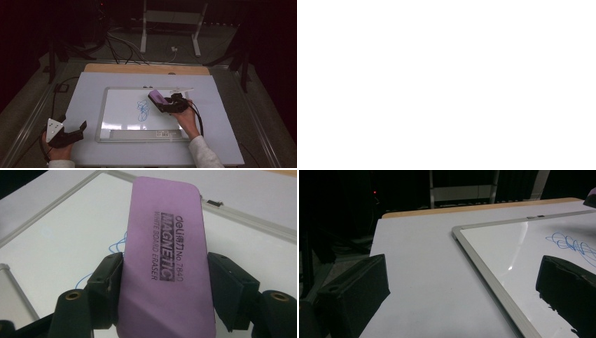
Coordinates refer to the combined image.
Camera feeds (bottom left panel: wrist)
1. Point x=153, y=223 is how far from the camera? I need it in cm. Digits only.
9.3
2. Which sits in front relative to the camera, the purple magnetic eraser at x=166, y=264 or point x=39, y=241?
purple magnetic eraser at x=166, y=264
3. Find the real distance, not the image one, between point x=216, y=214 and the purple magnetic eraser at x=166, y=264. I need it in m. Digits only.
0.162
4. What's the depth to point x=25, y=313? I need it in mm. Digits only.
190
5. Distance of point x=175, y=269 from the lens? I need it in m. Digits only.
0.083
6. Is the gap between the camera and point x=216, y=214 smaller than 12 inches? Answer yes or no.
Yes.
